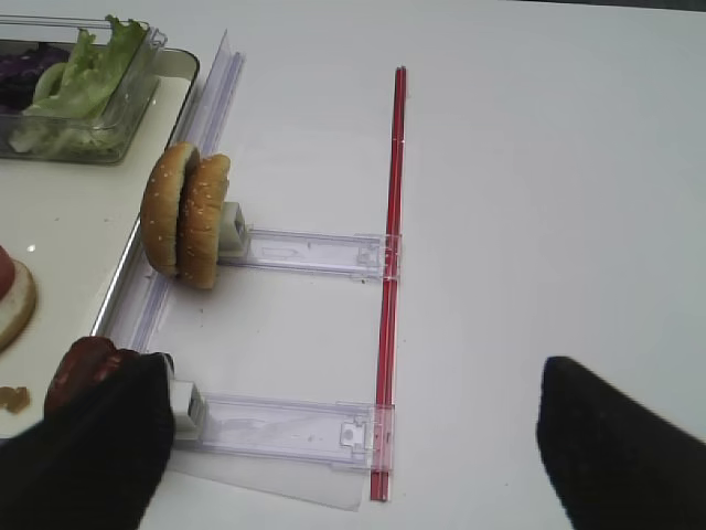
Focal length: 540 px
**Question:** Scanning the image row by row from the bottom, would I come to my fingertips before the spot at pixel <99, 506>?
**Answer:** no

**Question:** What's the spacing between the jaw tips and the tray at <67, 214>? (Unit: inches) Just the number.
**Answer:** 14.8

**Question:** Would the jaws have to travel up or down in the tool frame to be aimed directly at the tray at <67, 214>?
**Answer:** down

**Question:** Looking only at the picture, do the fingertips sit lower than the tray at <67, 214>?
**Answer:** yes

